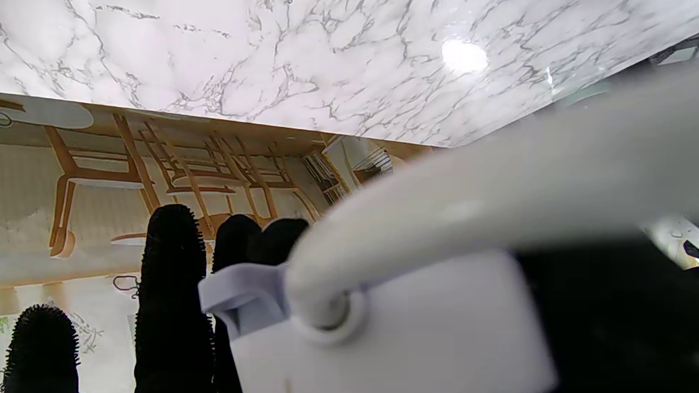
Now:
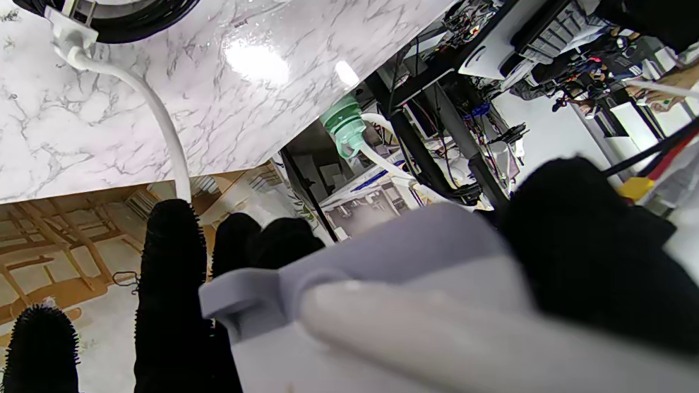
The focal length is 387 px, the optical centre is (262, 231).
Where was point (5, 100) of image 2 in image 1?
[280, 4]
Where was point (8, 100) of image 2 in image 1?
[283, 4]
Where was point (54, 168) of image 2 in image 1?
[281, 93]
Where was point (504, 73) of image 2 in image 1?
out of view
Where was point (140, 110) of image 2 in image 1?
[384, 44]
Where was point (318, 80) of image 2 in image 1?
[584, 50]
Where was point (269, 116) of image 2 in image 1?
[503, 85]
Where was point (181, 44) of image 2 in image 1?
out of view
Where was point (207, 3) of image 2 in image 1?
out of view
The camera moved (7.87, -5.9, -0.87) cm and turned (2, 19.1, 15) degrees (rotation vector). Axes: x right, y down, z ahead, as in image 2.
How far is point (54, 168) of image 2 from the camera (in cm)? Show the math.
Match in image 1: (281, 93)
Lens distortion: small
Corrected for the turn = (281, 93) rotated by (-2, -19.1, -15) degrees = (114, 118)
Disparity in x = 114 - 54 = 60 px
Pixels from centre = 114 - 262 = -148 px
Depth = (focal length · move right - pixels from centre · move ahead) / disparity = (387 · 7.87 - (-148) · (-0.87)) / 60 = (3045.69 - 128.76) / 60 = 2916.93 / 60 = 48.6 cm
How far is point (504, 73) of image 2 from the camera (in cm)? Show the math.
Match in image 1: out of view, so can't triangulate
Estimated depth ≈ 87.2 cm
